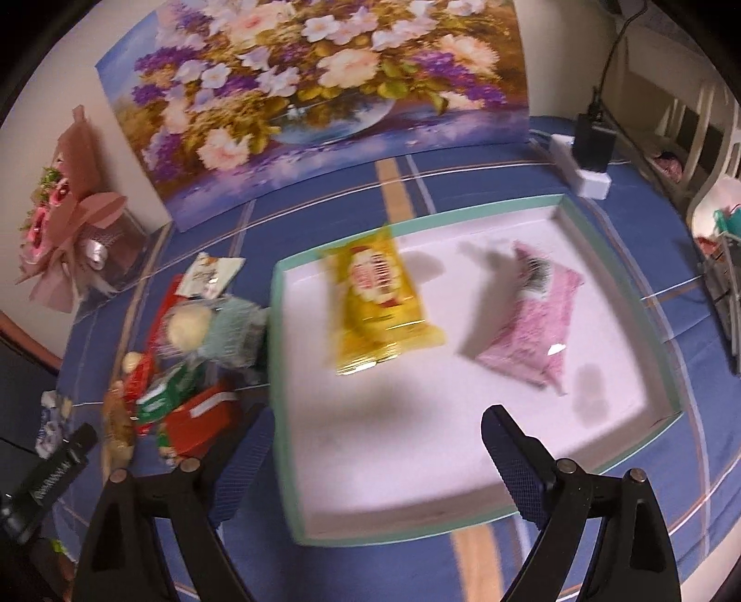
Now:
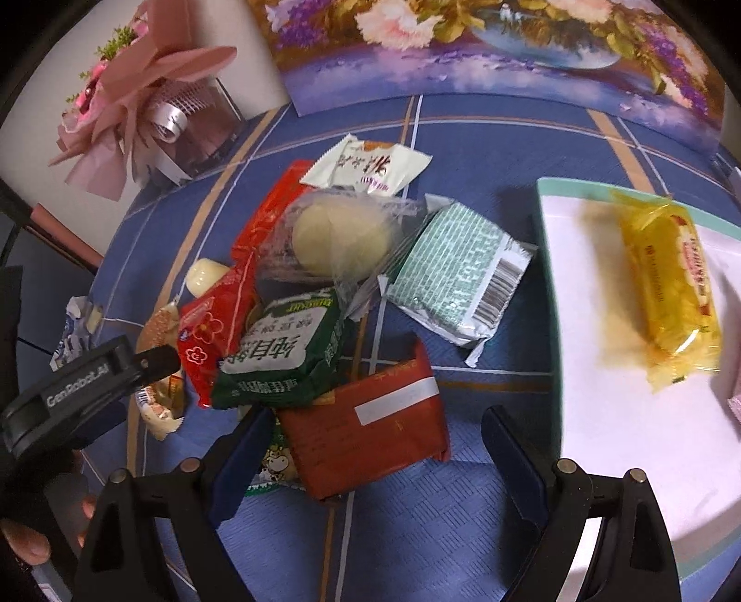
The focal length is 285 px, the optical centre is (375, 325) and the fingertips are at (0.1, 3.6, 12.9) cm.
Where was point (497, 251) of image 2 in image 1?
[247, 319]
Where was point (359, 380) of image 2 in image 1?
[188, 401]
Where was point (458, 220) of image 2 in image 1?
[230, 307]
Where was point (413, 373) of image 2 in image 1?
[212, 392]
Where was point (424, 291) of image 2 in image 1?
[214, 350]
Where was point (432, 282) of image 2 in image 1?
[217, 344]
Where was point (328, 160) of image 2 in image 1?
[189, 276]
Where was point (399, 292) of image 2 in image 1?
[205, 353]
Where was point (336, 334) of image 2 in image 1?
[185, 381]
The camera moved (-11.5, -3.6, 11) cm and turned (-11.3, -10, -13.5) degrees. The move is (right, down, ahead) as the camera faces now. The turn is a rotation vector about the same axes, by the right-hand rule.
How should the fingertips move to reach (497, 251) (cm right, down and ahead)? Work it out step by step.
Same point in image 1: (247, 319)
Lens distortion: too large to triangulate
Depth by eye ≈ 12.0 cm
Right of the camera ≈ 5.7 cm
Down from the camera ≈ -3.5 cm
Offset = (right, down, depth) - fingertips = (5.7, -3.5, 12.0) - (0.1, 3.6, 12.9) = (5.6, -7.1, -0.9) cm
Would the fingertips close on that exact spot? no
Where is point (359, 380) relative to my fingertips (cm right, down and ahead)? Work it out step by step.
Same point in image 1: (188, 401)
Lens distortion: too large to triangulate
Depth by eye ≈ 11.3 cm
Right of the camera = (x - centre x) · depth / focal length = (359 - 375) · 11.3 / 285 = -0.6 cm
Down from the camera = (y - centre y) · depth / focal length = (380 - 325) · 11.3 / 285 = 2.2 cm
Offset = (right, down, depth) - fingertips = (-0.6, 2.2, 11.3) - (0.1, 3.6, 12.9) = (-0.7, -1.4, -1.6) cm
Would the fingertips close on that exact spot? maybe
